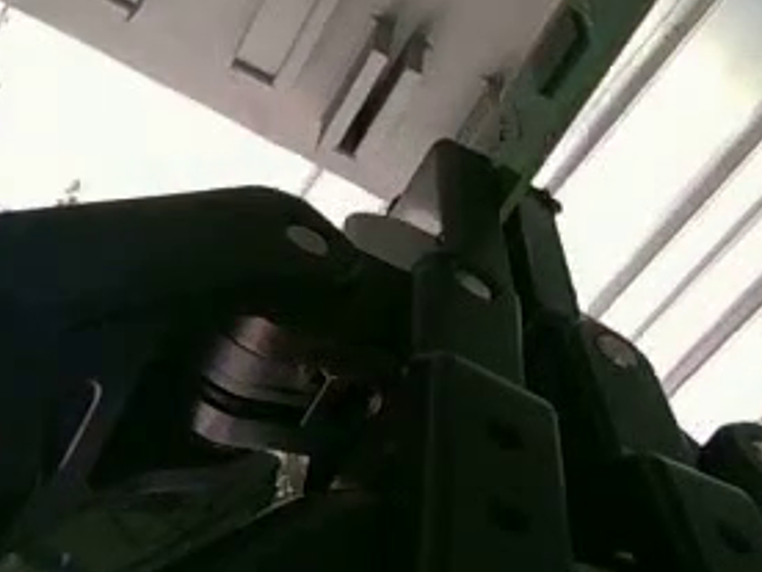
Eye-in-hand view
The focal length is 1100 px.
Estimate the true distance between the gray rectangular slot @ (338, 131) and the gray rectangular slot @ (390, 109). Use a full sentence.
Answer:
In the real scene, the gray rectangular slot @ (338, 131) and the gray rectangular slot @ (390, 109) are separated by 0.6 inches, point to point.
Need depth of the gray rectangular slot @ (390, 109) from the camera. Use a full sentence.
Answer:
The gray rectangular slot @ (390, 109) appears at a camera distance of 11.6 inches.
